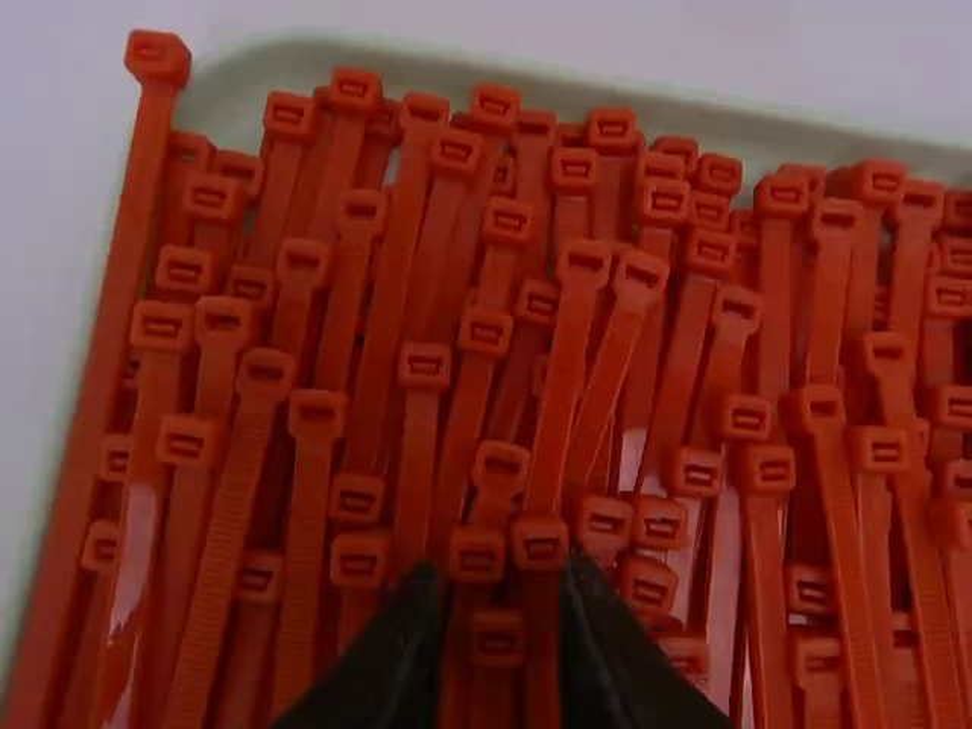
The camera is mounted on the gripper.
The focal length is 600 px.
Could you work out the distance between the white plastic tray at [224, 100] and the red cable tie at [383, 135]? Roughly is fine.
0.03 meters
